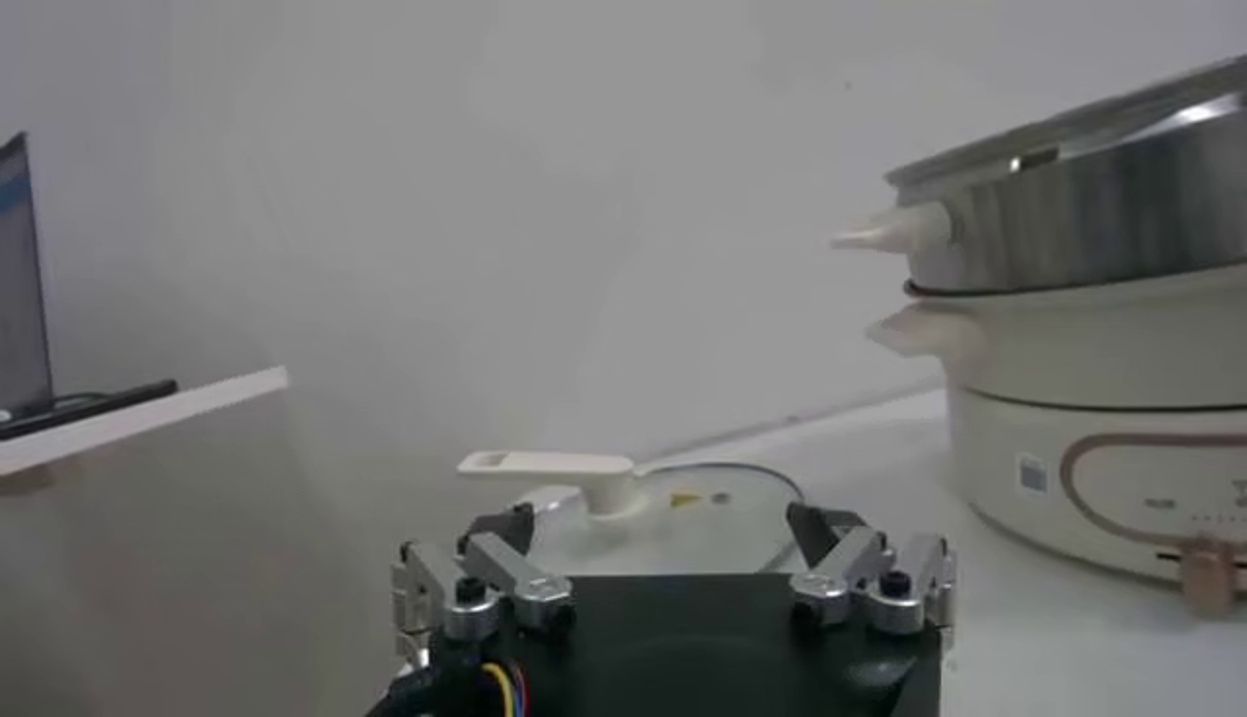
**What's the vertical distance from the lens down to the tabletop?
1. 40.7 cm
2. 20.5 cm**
2

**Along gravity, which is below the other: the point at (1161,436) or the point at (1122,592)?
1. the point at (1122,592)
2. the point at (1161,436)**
1

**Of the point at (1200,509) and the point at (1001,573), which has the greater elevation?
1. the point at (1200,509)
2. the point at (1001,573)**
1

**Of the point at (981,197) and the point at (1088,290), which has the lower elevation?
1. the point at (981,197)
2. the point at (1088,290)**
2

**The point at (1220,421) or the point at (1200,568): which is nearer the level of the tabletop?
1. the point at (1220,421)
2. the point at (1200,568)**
2

